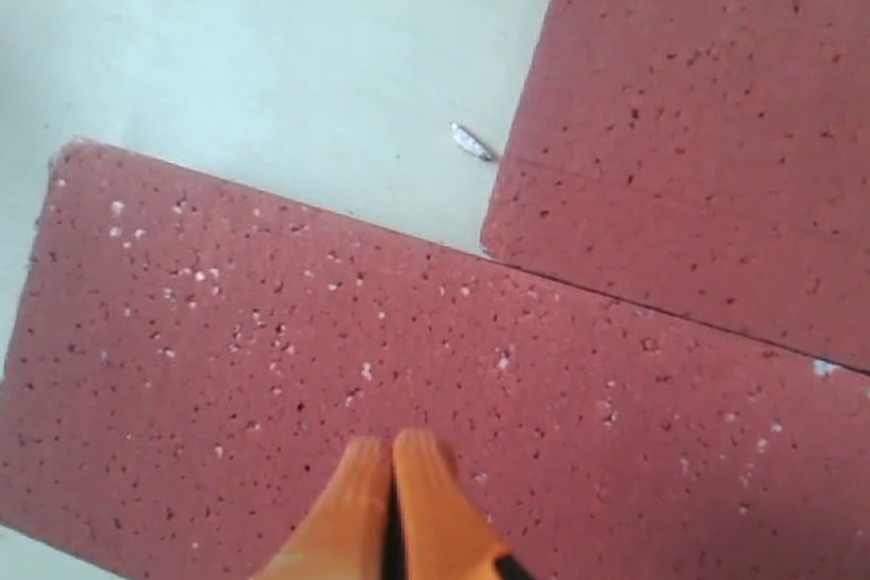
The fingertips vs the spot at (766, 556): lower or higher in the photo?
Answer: higher
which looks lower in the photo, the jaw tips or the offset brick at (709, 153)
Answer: the jaw tips
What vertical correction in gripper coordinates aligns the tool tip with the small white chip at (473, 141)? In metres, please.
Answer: 0.038 up
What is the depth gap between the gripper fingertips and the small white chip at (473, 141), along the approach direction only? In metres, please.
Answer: 0.135
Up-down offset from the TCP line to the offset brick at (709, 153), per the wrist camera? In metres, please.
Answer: 0.043 up
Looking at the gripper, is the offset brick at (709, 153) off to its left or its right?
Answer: right
